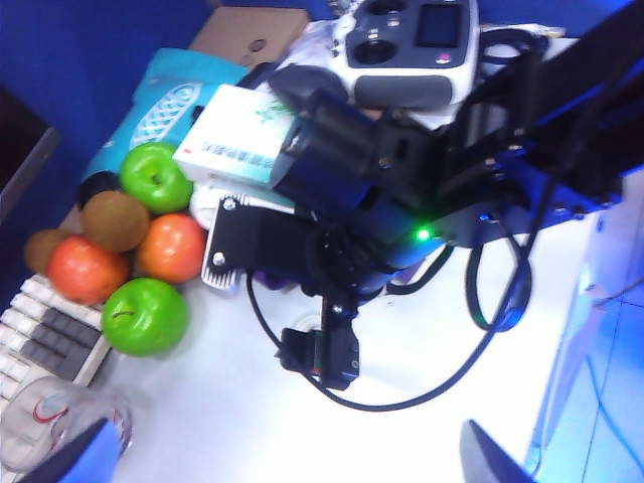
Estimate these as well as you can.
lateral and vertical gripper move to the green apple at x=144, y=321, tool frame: Left: 0.176 m and down: 0.206 m.
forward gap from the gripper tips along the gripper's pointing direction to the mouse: 0.403 m.
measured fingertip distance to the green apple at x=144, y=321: 0.396 m.
